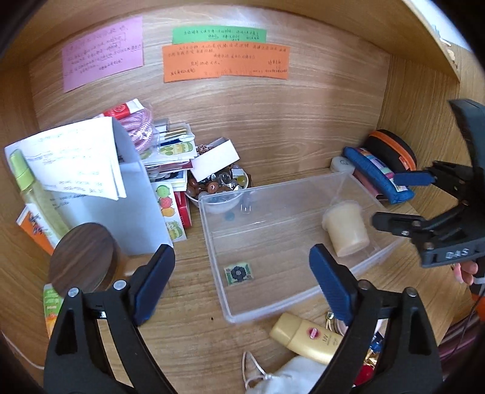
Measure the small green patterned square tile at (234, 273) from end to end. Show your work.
True size ≈ 3.4 cm
Opposite edges: (225, 276), (251, 269)
Apparent size = √((251 - 225)² + (276 - 269)²) = 27 px
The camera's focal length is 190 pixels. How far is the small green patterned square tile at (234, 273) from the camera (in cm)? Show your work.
Distance from the camera = focal length · true size / apparent size = 190 · 3.4 / 27 = 23.9 cm
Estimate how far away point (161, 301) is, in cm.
19.9
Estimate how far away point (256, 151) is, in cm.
36.0
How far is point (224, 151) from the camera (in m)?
0.26
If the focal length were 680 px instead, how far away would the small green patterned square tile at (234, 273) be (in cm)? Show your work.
Distance from the camera = focal length · true size / apparent size = 680 · 3.4 / 27 = 85.6 cm
